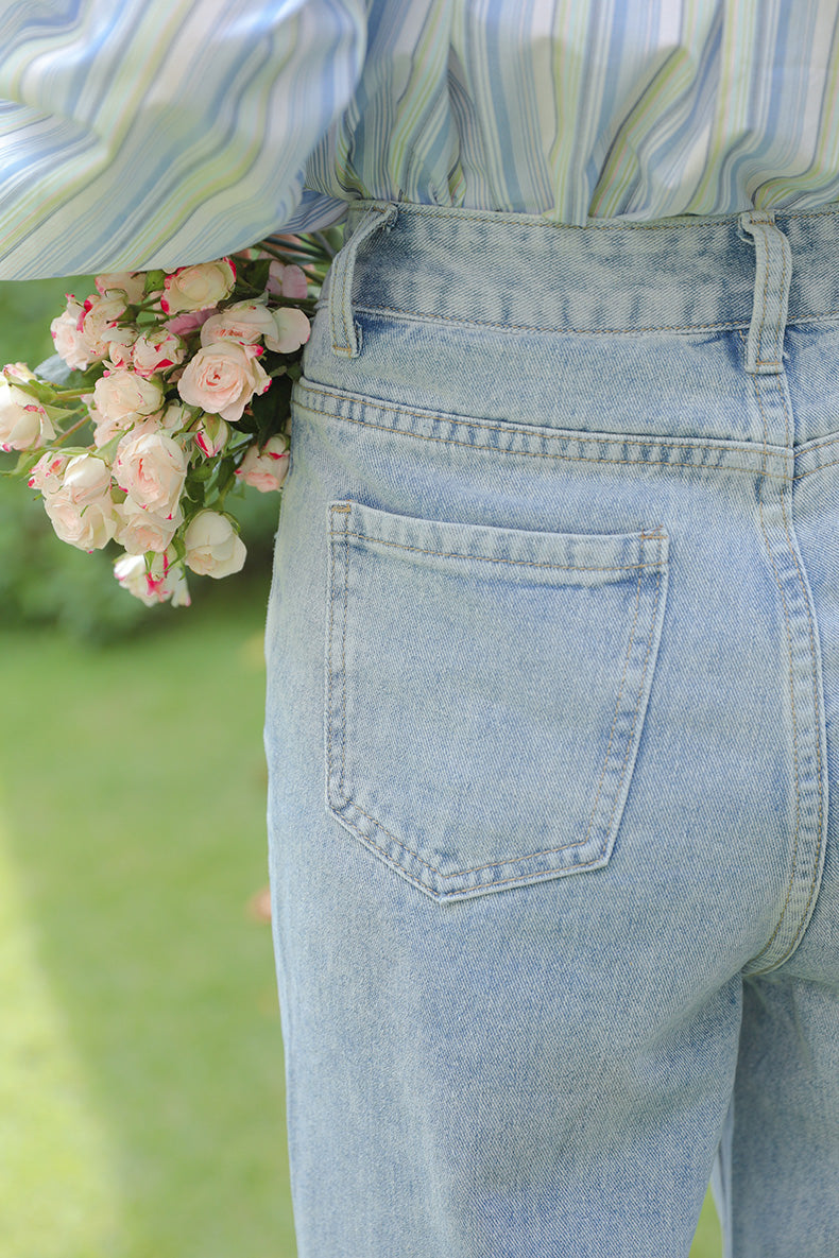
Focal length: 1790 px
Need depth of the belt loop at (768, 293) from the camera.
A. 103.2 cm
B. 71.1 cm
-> B. 71.1 cm
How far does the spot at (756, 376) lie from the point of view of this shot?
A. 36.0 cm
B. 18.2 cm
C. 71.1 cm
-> C. 71.1 cm
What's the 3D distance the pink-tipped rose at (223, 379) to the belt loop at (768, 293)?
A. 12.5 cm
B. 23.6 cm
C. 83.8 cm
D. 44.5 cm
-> B. 23.6 cm
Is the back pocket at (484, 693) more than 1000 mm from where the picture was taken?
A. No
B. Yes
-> A. No
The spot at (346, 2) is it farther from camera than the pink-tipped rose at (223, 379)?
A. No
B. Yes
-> A. No
